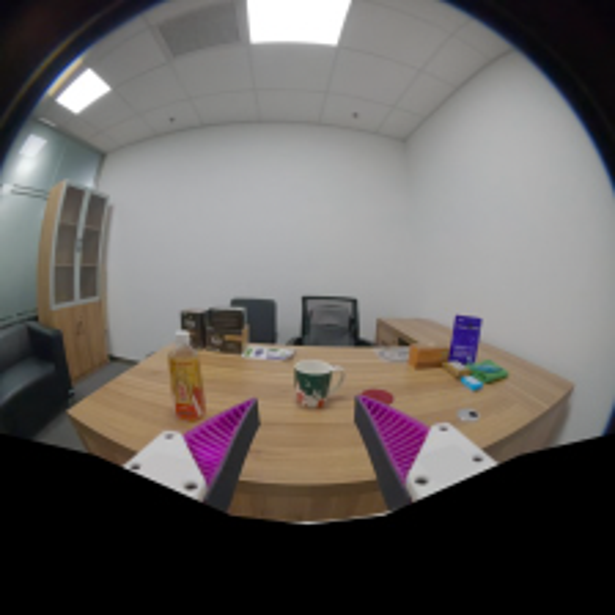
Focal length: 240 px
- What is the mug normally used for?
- It is used for drinking beverages such as coffee or tea.
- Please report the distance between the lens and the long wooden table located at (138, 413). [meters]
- Its depth is about 0.38 m.
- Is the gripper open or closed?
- It is open
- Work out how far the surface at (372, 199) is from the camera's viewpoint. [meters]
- It's 1.98 m away.
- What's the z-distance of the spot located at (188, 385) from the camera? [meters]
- 0.41 m or so.
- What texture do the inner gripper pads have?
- Ridged, with parallel ribs
